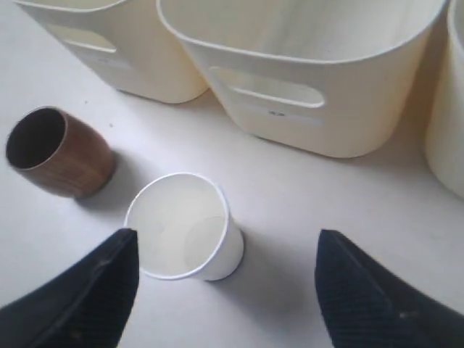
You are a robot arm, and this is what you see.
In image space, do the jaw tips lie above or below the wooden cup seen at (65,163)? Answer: below
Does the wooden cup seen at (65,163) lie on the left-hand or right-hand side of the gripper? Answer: left
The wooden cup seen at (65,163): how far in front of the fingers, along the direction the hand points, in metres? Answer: 0.186 m
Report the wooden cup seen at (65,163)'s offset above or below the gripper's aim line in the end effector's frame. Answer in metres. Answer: 0.039 m down
